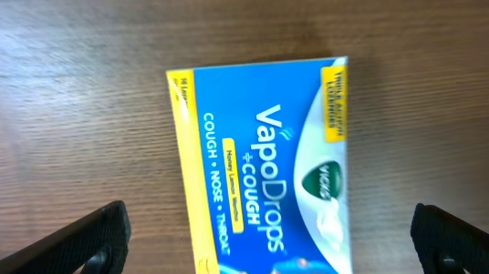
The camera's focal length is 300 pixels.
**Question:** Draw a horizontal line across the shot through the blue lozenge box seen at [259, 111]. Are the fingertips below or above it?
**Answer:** below

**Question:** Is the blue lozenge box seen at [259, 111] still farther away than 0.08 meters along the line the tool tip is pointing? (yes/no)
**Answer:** no

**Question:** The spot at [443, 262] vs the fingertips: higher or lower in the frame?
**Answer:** lower

